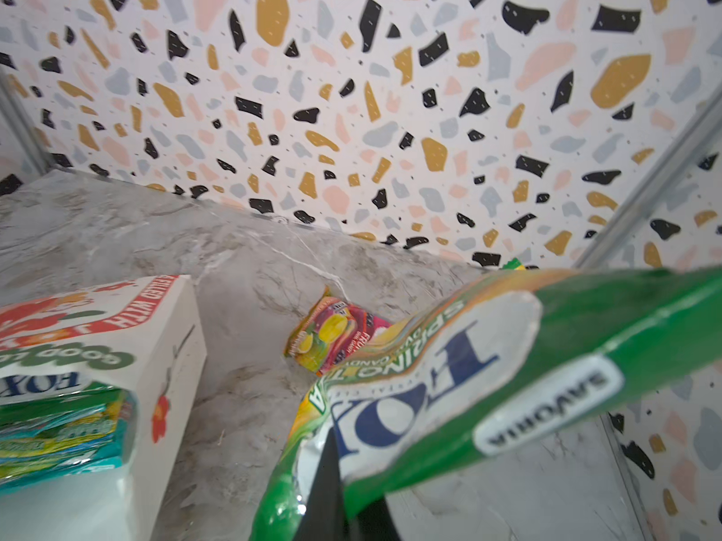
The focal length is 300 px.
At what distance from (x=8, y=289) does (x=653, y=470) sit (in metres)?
0.959

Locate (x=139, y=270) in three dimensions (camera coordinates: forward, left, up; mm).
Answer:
(500, 382, 0)

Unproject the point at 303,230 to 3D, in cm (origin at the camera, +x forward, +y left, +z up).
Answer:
(63.4, 12.4, 7.9)

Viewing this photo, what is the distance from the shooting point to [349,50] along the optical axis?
45.9 centimetres

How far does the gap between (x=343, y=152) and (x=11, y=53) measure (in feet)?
2.139

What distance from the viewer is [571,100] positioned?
45.3 centimetres

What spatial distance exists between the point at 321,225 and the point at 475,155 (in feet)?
1.089

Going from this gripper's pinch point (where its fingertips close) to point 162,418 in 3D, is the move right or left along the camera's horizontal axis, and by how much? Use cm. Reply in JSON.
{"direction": "left", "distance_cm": 14.9}

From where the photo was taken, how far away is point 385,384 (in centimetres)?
8.4

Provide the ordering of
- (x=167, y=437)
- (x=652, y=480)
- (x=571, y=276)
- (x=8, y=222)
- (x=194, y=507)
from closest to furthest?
(x=571, y=276) < (x=167, y=437) < (x=194, y=507) < (x=652, y=480) < (x=8, y=222)

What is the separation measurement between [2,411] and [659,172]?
0.826 m

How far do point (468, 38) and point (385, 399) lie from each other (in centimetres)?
50.3

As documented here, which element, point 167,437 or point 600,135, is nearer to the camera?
point 167,437

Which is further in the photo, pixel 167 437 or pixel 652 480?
pixel 652 480

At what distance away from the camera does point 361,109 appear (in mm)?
509

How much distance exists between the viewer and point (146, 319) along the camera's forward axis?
0.232 meters

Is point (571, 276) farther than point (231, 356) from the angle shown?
No

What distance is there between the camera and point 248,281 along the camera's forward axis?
52.1 centimetres

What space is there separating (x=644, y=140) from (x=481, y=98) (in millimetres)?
245

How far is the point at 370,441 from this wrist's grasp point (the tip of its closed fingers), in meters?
0.027

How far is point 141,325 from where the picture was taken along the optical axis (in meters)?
0.222

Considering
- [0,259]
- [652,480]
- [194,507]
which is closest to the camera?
[194,507]

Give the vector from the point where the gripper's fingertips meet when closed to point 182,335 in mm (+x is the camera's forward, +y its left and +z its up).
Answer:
(209, 179, -12)

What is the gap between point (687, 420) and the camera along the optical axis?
0.397 metres

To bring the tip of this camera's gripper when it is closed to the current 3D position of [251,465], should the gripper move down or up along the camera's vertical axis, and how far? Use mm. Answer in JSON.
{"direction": "down", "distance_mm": 158}

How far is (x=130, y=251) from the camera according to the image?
0.526 metres

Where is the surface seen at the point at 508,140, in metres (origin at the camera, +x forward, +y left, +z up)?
(0.501, -0.237, 0.197)
